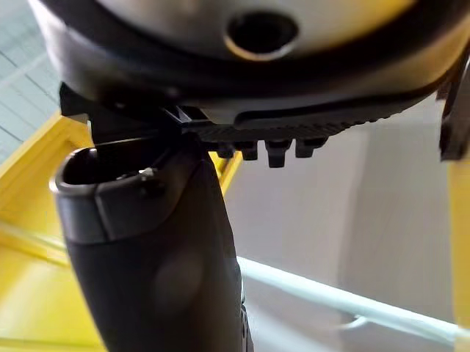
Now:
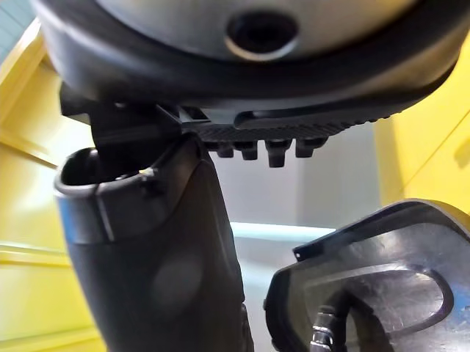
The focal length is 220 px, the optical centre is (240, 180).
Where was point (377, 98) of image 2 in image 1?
on the gripper
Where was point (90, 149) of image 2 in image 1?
on the gripper
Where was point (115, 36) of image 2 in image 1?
on the gripper
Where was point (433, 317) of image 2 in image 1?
out of view
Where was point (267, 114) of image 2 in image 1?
on the gripper
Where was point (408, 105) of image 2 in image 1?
on the gripper
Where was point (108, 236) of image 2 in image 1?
on the gripper
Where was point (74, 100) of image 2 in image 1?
on the gripper
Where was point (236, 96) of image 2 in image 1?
on the gripper
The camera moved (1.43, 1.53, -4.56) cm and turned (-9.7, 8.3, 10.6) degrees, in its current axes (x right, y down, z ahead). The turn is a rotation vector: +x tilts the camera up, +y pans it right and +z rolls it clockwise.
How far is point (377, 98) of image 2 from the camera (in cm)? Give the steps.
Same point in image 1: it moves with the camera, so can't triangulate
Depth: about 5.8 cm
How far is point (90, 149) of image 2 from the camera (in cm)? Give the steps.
Same point in image 1: it moves with the camera, so can't triangulate
Depth: about 6.3 cm
